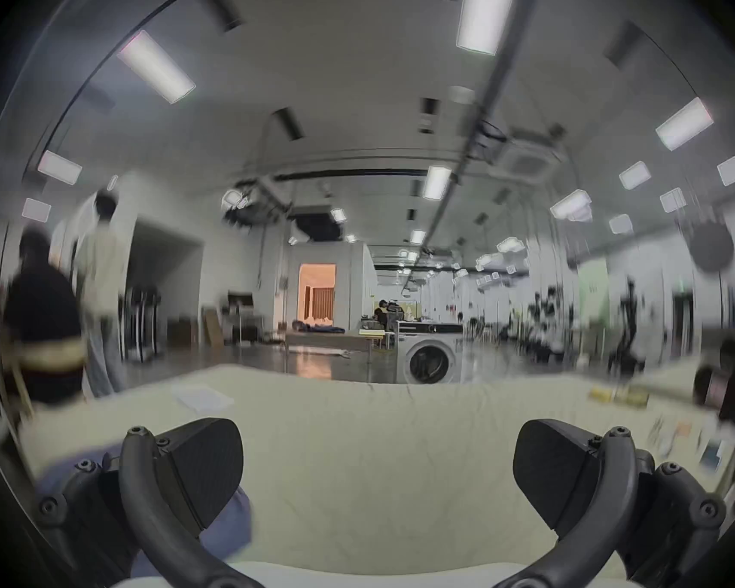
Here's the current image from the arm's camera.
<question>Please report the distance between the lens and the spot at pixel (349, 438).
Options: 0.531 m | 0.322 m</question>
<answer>0.531 m</answer>
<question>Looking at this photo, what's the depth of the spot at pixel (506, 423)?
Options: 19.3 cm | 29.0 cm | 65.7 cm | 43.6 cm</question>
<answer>65.7 cm</answer>
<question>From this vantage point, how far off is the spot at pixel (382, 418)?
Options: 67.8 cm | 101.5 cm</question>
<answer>67.8 cm</answer>
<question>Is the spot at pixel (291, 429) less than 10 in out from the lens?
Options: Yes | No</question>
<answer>No</answer>
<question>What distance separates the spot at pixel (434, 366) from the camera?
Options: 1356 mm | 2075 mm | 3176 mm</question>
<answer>2075 mm</answer>
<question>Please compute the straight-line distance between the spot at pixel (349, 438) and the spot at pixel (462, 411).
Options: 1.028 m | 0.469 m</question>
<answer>0.469 m</answer>
